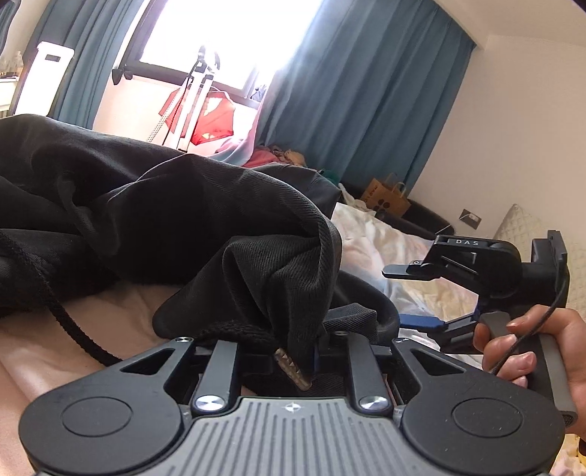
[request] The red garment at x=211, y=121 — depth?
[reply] 1.30 meters
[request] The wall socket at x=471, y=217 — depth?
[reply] 1.65 meters
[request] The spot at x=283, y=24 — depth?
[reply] 1.54 meters
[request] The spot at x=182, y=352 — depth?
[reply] 0.08 meters
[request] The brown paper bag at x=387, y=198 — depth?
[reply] 1.88 meters
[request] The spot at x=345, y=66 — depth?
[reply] 1.62 meters
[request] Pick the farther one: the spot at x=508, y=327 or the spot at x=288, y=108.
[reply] the spot at x=288, y=108
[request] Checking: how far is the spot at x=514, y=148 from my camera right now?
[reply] 1.38 meters
